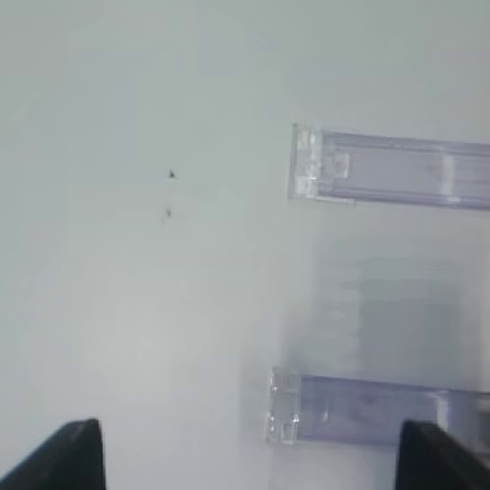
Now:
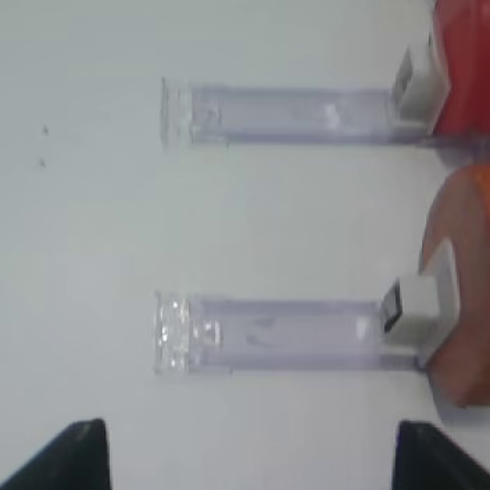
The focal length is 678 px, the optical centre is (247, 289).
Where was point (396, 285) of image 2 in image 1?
out of view
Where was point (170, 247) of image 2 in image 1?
[287, 317]
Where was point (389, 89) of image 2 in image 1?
out of view
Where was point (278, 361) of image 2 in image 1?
[377, 441]
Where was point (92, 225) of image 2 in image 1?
[215, 286]
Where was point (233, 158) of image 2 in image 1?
[358, 221]
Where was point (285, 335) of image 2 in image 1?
[386, 416]
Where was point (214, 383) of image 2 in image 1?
[317, 455]
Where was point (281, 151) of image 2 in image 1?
[408, 216]
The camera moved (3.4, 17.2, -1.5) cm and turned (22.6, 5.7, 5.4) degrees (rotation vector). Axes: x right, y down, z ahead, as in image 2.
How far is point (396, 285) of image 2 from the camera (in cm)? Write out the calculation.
Match in image 1: out of view, so can't triangulate
Estimated depth: about 29.8 cm
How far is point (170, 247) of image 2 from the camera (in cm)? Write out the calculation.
Match in image 1: (287, 317)
Lens distortion: small
Corrected for the turn = (287, 317) rotated by (-22.6, -5.7, -5.4) degrees = (236, 603)
Shift in y = 603 - 247 = 356 px
Pixels from centre = 603 - 289 = 314 px
Depth = (focal length * move down - pixels from centre * move ahead) / shift = (678 * 17.2 - 314 * (-1.5)) / 356 = (11661.6 - (-471)) / 356 = 12132.6 / 356 = 34.1 cm
